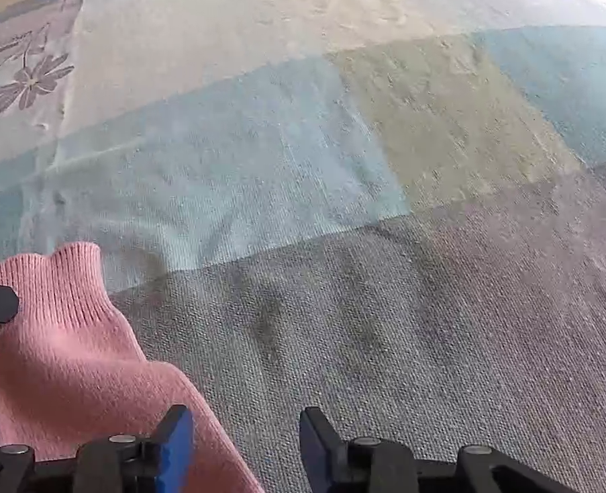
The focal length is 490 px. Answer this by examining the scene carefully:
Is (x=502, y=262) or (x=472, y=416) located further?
(x=502, y=262)

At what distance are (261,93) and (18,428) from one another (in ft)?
0.893

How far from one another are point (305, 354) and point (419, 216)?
99 mm

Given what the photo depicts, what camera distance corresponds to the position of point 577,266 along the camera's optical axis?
23.1 cm

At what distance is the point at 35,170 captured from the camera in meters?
0.333

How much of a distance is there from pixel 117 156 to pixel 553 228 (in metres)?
0.276

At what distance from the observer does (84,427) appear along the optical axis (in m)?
0.174

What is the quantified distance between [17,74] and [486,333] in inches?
20.52

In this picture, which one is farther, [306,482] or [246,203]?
[246,203]

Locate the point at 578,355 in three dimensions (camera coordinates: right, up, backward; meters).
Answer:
(0.127, -0.045, -0.200)

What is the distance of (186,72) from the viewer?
0.389 metres

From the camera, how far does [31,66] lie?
0.472 meters

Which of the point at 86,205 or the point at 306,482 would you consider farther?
the point at 86,205

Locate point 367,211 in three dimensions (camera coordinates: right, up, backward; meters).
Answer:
(0.035, 0.019, -0.267)

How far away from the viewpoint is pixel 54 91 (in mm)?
415

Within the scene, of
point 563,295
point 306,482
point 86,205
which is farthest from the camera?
point 86,205

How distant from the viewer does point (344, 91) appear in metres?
0.343

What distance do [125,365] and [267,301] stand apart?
7.5 centimetres

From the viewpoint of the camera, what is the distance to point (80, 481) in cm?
7.2

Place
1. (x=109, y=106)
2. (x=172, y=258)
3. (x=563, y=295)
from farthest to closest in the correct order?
(x=109, y=106) > (x=172, y=258) > (x=563, y=295)

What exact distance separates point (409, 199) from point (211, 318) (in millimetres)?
124

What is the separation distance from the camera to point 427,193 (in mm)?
272

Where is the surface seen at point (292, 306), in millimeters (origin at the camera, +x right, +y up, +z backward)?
(-5, -28, -233)
